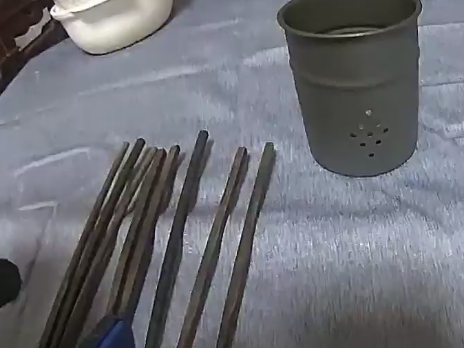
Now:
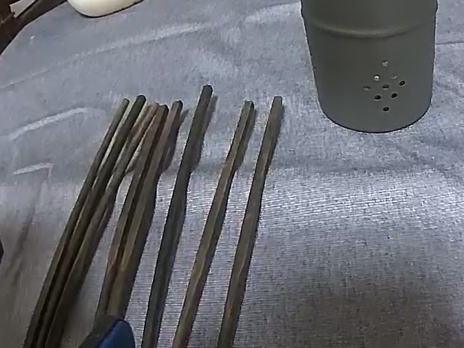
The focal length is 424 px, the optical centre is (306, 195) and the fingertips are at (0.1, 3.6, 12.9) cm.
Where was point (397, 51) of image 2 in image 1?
[380, 100]
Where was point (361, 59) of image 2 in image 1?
[346, 109]
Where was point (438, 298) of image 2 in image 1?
[417, 338]
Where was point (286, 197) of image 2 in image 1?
[276, 240]
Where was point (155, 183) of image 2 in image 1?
[153, 225]
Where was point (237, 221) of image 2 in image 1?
[230, 262]
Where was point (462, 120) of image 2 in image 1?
[447, 163]
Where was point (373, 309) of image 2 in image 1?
out of view
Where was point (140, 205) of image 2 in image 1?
[140, 246]
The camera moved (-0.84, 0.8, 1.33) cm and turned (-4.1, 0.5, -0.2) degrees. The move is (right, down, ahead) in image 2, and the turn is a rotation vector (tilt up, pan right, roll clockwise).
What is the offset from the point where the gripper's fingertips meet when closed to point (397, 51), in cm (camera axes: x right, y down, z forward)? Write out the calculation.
Match in image 1: (380, 100)
Lens distortion: too large to triangulate
Estimated depth ≈ 20.8 cm
Right of the camera ≈ 4.8 cm
Down from the camera ≈ -7.5 cm
From the fingertips = (right, down, depth) - fingertips = (4.8, -7.5, 20.8) - (0.1, 3.6, 12.9) = (4.7, -11.1, 7.9) cm
Between the fingers? no
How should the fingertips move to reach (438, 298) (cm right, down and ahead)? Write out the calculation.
Match in image 1: (417, 338)
Lens distortion: noticeable, but triangulation still works here
With the camera's turn undone = (417, 338) rotated by (4.1, -0.5, 0.2) degrees = (410, 305)
Parallax in x = 410 - 438 = -28 px
Pixels from centre = 410 - 306 = 104 px
Depth = (focal length * move right - pixels from centre * move ahead) / parallax = (424 * (-0.84) - 104 * 1.33) / (-28) = (-356.16 - 138.32) / (-28) = -494.48 / (-28) = 17.7 cm
Right of the camera ≈ 5.8 cm
Down from the camera ≈ 4.5 cm
From the fingertips = (right, down, depth) - fingertips = (5.8, 4.5, 17.7) - (0.1, 3.6, 12.9) = (5.7, 0.9, 4.8) cm
Between the fingers? no
